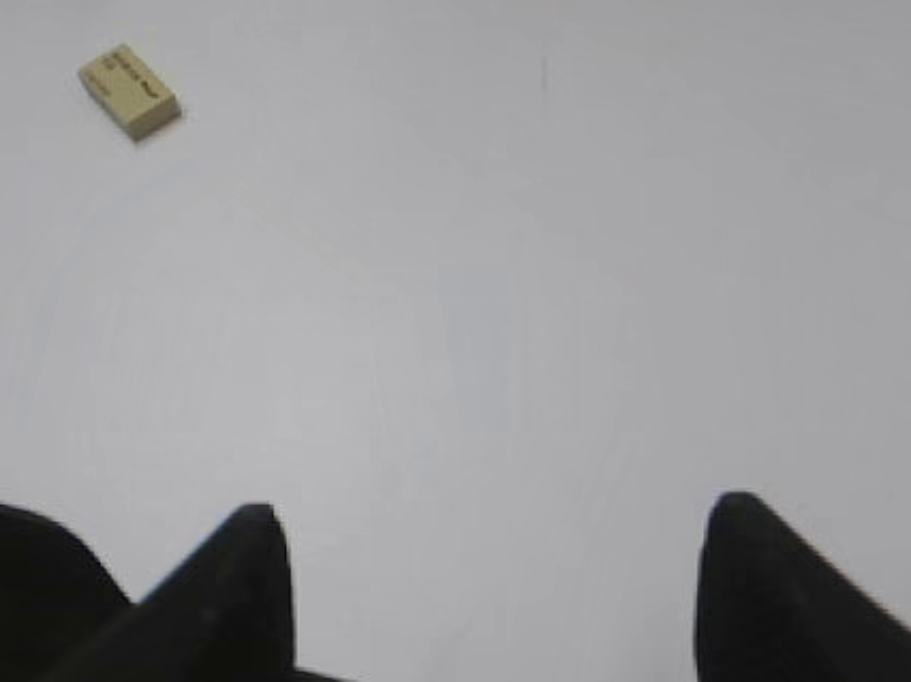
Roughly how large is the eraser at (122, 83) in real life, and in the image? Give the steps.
Physical span: about 3.3 cm
Opposite edges: (99, 58), (160, 125)
Apparent span = sqrt((160 - 99)^2 + (125 - 58)^2) = 91 px
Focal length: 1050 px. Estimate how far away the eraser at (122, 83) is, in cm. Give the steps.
Distance from the camera = focal length * physical span / apparent span = 1050 * 3.3 / 91 = 38.1 cm
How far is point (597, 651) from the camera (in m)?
0.311
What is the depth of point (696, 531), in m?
0.327
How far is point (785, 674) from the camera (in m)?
0.092
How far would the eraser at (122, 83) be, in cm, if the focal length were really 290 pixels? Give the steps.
Distance from the camera = focal length * physical span / apparent span = 290 * 3.3 / 91 = 10.5 cm
